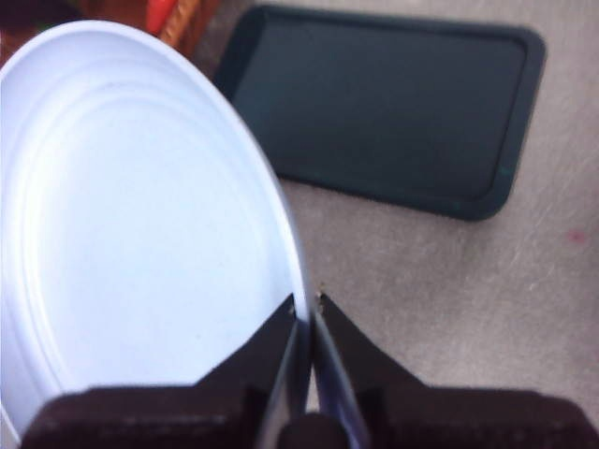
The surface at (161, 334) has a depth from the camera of 17.6 cm.
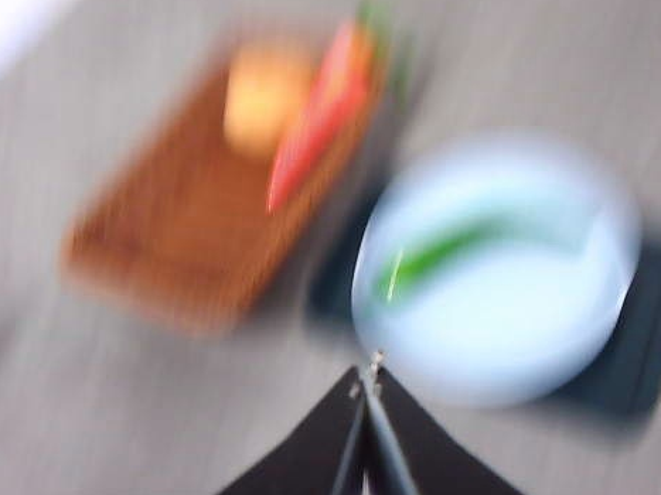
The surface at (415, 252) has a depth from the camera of 49.4 cm.
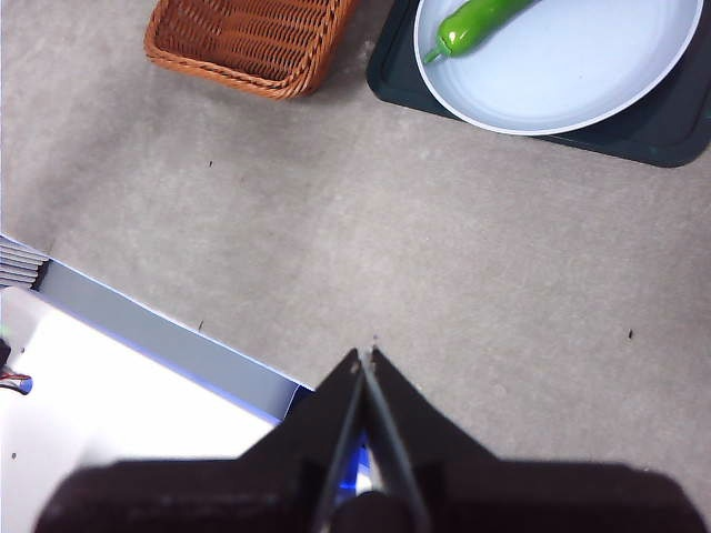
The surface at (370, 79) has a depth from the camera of 44.2 cm.
